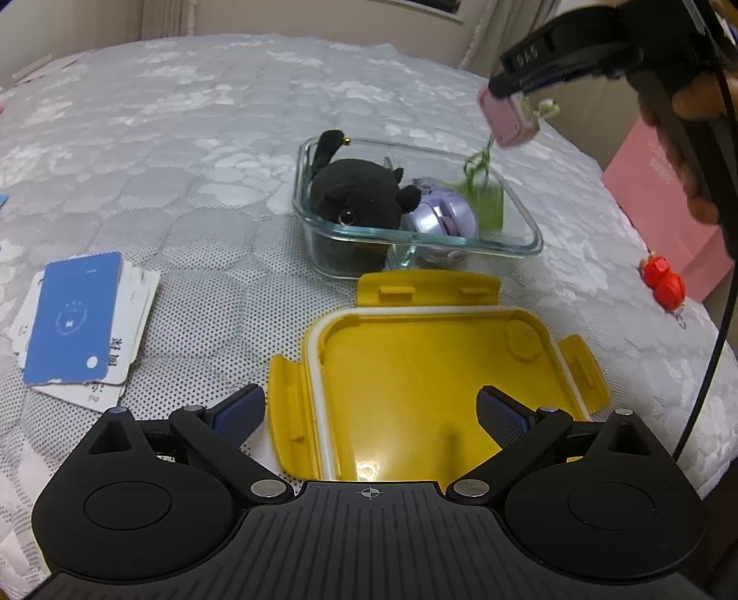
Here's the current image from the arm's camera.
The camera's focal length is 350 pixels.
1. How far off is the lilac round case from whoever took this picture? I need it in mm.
250
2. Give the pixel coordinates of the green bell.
No green bell in this image.
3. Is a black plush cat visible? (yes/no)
Yes.
